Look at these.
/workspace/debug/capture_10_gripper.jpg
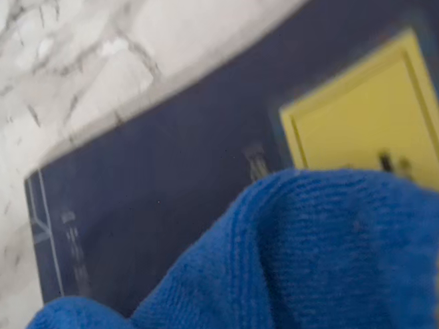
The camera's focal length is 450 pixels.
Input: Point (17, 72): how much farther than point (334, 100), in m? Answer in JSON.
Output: {"value_m": 0.058}
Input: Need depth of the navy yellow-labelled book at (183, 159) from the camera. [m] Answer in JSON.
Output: {"value_m": 0.115}
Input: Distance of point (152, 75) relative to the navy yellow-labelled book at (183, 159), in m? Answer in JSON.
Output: {"value_m": 0.030}
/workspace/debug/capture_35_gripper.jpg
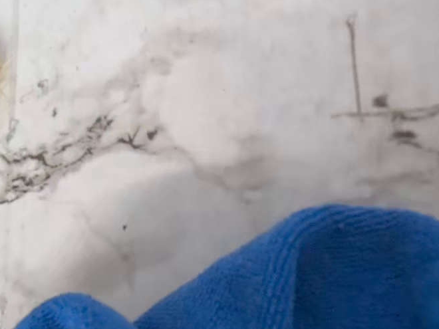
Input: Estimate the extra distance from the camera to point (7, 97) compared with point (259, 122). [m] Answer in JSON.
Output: {"value_m": 0.046}
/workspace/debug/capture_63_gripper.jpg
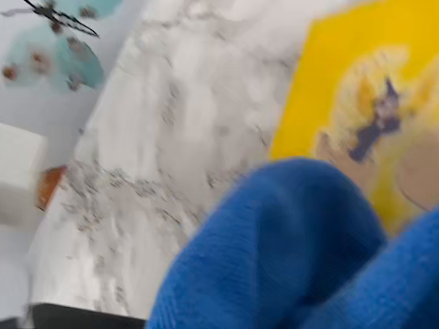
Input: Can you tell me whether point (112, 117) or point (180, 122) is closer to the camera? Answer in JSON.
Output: {"value": "point (180, 122)"}
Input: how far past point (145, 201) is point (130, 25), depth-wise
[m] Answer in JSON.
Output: {"value_m": 0.190}
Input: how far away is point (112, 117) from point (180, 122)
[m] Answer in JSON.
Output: {"value_m": 0.107}
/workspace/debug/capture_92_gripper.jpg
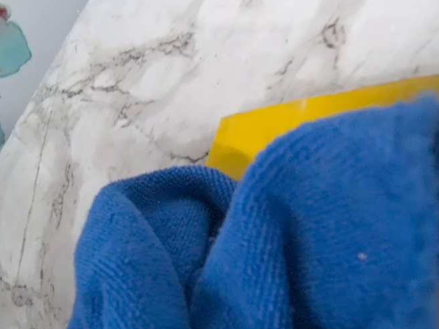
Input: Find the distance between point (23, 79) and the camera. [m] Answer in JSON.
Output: {"value_m": 0.412}
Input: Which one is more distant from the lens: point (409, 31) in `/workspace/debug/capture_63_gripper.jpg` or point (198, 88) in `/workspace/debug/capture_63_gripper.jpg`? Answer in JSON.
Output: {"value": "point (198, 88) in `/workspace/debug/capture_63_gripper.jpg`"}
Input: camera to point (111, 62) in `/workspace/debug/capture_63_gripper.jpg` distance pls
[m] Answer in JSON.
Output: {"value_m": 0.491}
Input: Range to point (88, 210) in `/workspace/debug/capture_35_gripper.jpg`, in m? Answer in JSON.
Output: {"value_m": 0.144}
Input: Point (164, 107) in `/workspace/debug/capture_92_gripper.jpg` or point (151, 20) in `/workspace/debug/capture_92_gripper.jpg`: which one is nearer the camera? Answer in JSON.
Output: {"value": "point (164, 107) in `/workspace/debug/capture_92_gripper.jpg`"}
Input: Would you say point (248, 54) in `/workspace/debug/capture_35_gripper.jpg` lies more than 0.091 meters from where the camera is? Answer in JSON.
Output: {"value": true}
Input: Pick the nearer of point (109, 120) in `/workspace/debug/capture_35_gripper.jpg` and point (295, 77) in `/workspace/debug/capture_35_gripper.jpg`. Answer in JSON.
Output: {"value": "point (295, 77) in `/workspace/debug/capture_35_gripper.jpg`"}
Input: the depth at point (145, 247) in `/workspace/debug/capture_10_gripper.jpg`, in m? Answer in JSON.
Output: {"value_m": 0.116}
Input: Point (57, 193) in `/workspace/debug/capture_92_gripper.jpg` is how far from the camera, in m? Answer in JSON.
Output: {"value_m": 0.257}
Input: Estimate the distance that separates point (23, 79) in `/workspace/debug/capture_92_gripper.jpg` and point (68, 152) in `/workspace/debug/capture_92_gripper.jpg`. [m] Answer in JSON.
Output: {"value_m": 0.179}
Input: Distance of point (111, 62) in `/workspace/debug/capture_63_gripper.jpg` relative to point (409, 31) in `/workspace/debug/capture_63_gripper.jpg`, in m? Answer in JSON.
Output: {"value_m": 0.373}
